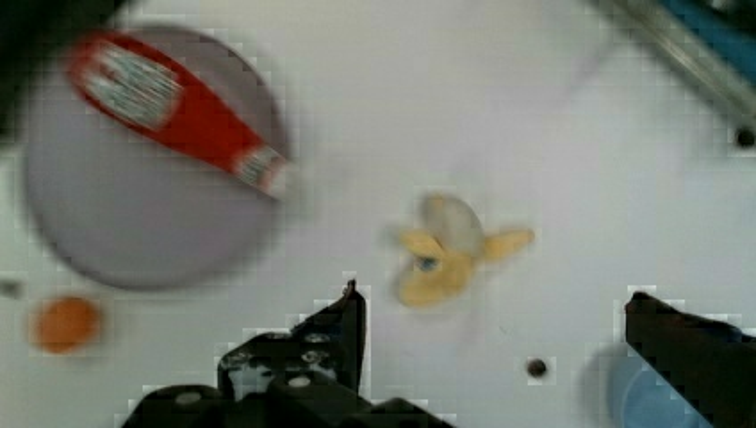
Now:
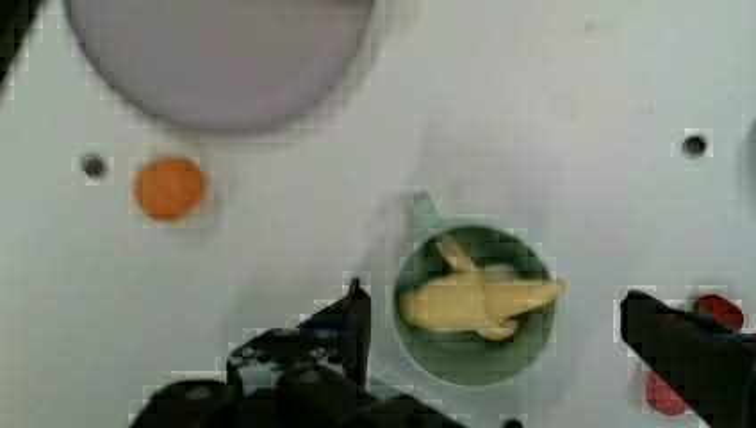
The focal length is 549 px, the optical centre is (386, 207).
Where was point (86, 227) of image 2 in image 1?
out of view
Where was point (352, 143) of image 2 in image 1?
out of view
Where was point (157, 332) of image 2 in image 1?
[302, 86]
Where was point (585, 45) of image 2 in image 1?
out of view
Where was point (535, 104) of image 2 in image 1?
out of view
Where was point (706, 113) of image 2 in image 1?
out of view
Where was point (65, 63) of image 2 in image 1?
out of view
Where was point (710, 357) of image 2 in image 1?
on the gripper
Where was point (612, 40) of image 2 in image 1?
out of view
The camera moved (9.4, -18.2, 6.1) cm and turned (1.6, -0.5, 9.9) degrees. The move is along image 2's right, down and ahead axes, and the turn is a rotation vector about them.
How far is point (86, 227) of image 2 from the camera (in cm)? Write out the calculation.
In image 1: out of view, so can't triangulate
Estimated depth ≈ 44.7 cm
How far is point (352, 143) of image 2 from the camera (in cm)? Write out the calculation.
In image 1: out of view, so can't triangulate
Estimated depth ≈ 44.9 cm
